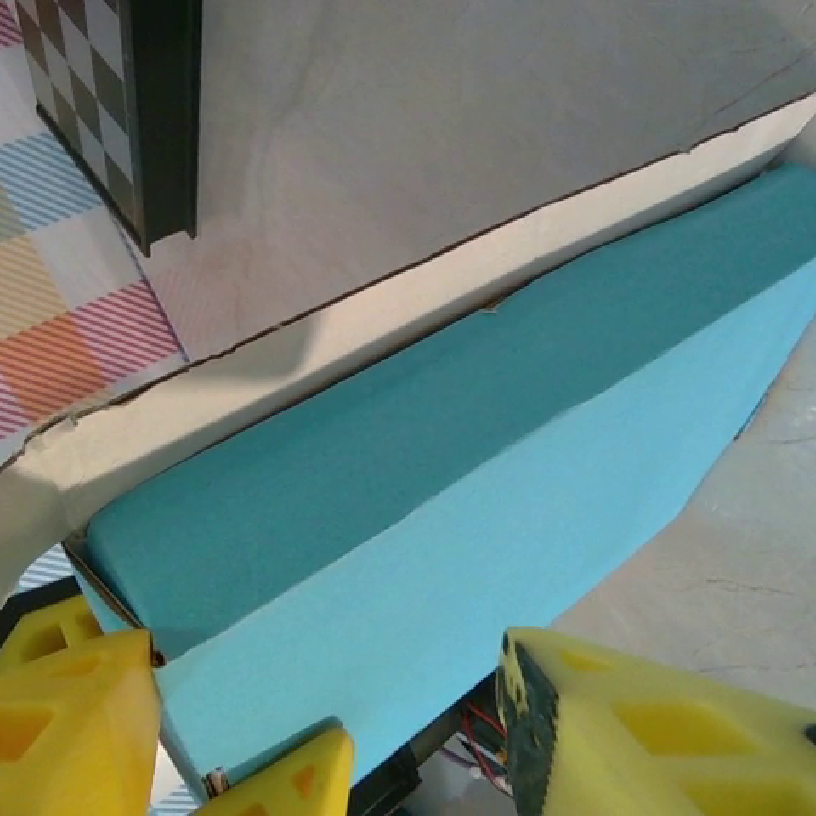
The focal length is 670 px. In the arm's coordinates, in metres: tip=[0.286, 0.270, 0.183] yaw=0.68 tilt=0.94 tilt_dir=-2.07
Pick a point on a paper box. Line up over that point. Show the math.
Paper box: pixel (327, 510)
Spot straight below the gripper: (762, 328)
Offset right in the image: about -0.016 m
Offset up in the image: about 0.008 m, after correcting for the viewing angle (in raw pixels, the point is below the landing spot)
Image right, in the arm's axes = (cos(yaw), sin(yaw)) = (cos(0.68), sin(0.68)) = (0.778, 0.629)
Image up, in the arm's axes = (-sin(yaw), cos(yaw)) = (-0.629, 0.778)
Move = offset right * image right + offset up * image up = -0.016 * (0.778, 0.629) + 0.008 * (-0.629, 0.778) = (-0.017, -0.004) m
Goal = tip + move = (0.286, 0.270) + (-0.017, -0.004) = (0.269, 0.266) m
Distance to move = sqrt((-0.017)^2 + (-0.004)^2) = 0.017 m
Lined up before the move (within 0.02 m)? 0.017 < 0.02, so yes
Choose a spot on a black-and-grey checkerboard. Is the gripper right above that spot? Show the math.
Black-and-grey checkerboard: pixel (113, 63)
Spot straight below the gripper: (762, 328)
Offset right in the image: about -0.374 m
Offset up in the image: about -0.032 m, after correcting for the viewing angle (in raw pixels, the point is above the landing spot)
Image right, in the arm's axes = (cos(yaw), sin(yaw)) = (cos(0.68), sin(0.68)) = (0.778, 0.629)
Image up, in the arm's axes = (-sin(yaw), cos(yaw)) = (-0.629, 0.778)
Move = offset right * image right + offset up * image up = -0.374 * (0.778, 0.629) + (-0.032) * (-0.629, 0.778) = (-0.271, -0.260) m
Goal = tip + move = (0.286, 0.270) + (-0.271, -0.260) = (0.015, 0.010) m
Distance to move = sqrt((-0.271)^2 + (-0.260)^2) = 0.376 m
Lined up (within 0.02 m)? 0.376 >= 0.02, so no
